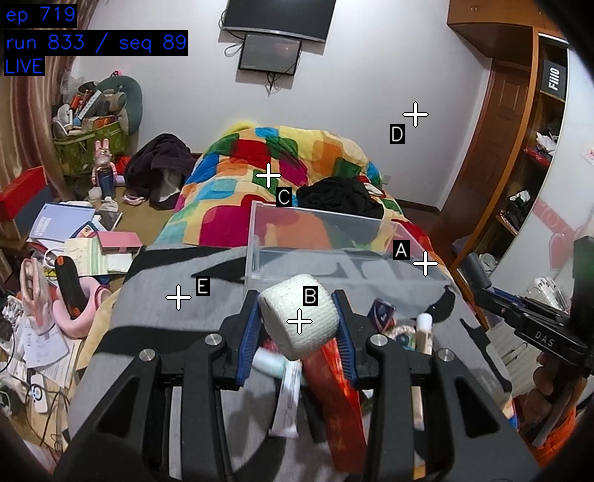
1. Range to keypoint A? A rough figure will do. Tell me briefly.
Roughly 301 mm.
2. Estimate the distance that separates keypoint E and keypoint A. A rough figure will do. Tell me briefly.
337 mm or so.
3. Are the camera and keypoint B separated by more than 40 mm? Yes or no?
Yes.
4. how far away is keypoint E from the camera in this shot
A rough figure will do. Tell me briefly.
234 mm from the camera.
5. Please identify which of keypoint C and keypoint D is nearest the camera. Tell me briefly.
It's keypoint C.
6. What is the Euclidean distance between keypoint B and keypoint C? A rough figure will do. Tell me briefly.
roughly 752 mm
